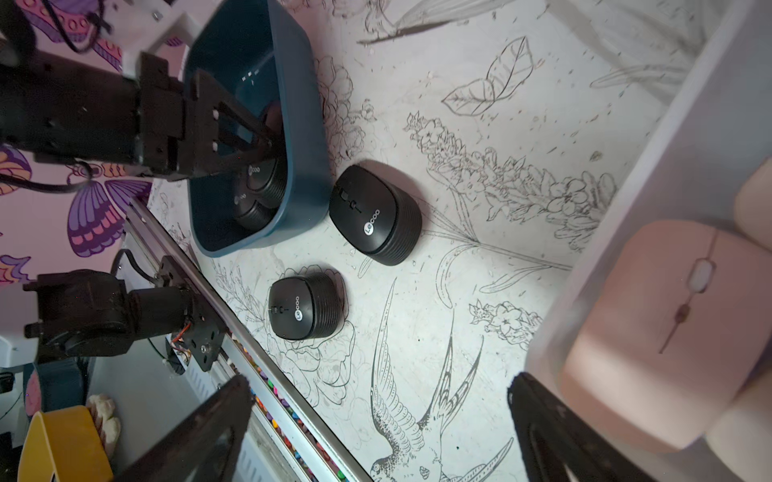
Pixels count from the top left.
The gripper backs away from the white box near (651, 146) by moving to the left.
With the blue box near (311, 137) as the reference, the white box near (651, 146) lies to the right in the picture.
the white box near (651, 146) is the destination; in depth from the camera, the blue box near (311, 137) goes closer
